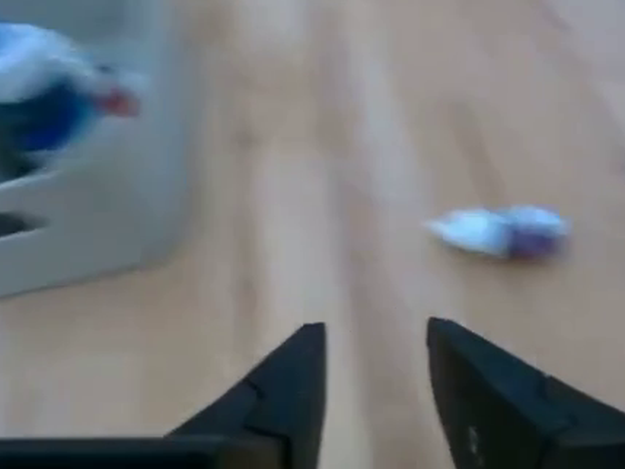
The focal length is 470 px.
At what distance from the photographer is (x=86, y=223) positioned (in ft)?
0.621

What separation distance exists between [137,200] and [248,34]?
0.495 ft

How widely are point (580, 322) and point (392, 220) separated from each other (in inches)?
3.40

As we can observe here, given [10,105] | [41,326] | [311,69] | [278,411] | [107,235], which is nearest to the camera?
[278,411]

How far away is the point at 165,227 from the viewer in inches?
8.93

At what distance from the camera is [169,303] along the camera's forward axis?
0.216 metres

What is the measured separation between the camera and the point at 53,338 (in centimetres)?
22.1

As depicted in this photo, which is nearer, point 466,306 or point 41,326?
point 466,306

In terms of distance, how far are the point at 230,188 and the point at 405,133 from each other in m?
0.092

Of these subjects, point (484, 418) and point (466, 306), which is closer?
point (484, 418)

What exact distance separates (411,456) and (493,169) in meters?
0.130

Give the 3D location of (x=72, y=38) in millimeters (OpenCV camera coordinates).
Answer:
(-156, -128, 316)

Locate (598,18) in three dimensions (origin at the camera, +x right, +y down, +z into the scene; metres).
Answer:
(0.152, -0.115, 0.248)

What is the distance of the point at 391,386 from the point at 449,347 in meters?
0.097

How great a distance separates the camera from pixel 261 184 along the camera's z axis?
0.239 meters

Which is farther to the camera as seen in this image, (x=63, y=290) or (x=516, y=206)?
(x=63, y=290)

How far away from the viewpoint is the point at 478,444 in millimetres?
77

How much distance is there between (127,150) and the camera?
0.656ft

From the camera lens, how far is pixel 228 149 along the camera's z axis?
0.837 feet

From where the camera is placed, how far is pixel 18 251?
198 mm

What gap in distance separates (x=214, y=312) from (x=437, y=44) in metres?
0.187

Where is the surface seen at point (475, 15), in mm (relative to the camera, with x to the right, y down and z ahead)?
(93, -124, 267)

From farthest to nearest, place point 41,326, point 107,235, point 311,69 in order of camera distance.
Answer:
point 311,69, point 41,326, point 107,235
